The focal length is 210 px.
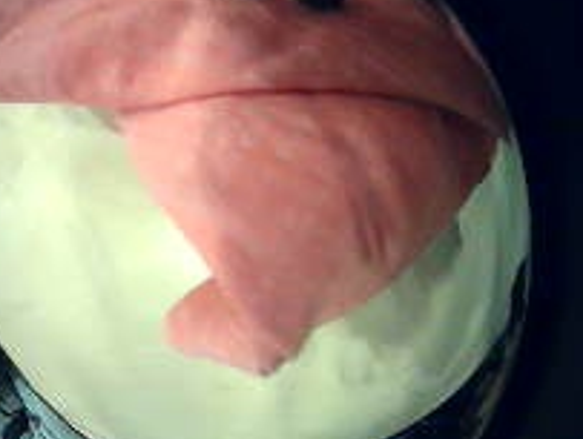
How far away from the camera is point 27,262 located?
0.077m

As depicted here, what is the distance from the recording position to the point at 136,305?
0.104 metres

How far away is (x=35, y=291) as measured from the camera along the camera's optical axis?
8.3 cm

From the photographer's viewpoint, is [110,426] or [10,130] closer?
[10,130]

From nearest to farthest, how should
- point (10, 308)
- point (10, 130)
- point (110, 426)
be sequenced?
point (10, 130) < point (10, 308) < point (110, 426)

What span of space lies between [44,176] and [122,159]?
0.216ft

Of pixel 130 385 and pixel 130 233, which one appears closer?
pixel 130 233

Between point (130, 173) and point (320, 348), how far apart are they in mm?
150

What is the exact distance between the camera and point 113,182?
3.36 inches

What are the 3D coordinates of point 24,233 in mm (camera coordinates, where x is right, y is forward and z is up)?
(-189, 72, -5)

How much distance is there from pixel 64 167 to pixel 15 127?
6.4 centimetres

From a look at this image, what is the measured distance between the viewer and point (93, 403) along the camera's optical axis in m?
0.124

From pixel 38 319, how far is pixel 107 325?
0.104m

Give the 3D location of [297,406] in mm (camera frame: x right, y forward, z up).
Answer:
(25, 146, -137)

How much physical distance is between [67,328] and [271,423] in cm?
20.4

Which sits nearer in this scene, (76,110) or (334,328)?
(76,110)

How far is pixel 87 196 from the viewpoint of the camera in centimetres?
8.3

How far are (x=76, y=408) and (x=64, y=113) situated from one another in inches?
15.32

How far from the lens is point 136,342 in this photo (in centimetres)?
11.0

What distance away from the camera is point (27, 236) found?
0.074 metres

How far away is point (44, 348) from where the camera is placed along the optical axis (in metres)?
0.096

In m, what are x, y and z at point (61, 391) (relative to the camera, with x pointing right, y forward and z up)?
(-0.260, 0.115, -0.248)

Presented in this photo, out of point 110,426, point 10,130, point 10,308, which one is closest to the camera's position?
point 10,130
